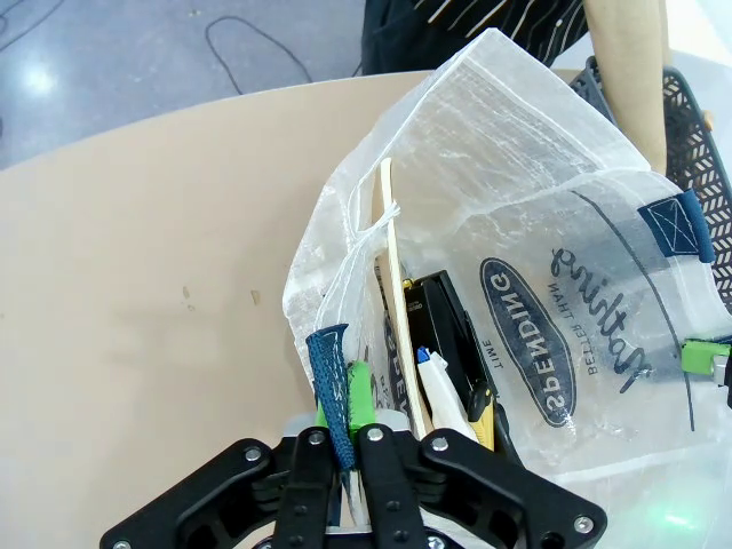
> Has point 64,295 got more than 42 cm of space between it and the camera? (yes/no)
No
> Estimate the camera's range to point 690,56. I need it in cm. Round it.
Maybe 63 cm.
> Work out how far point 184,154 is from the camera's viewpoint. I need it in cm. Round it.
Estimated at 33 cm.
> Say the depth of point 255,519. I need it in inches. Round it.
It's roughly 4 in from the lens.
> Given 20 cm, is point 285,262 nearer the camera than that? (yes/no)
No
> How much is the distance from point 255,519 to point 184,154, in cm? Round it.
33 cm
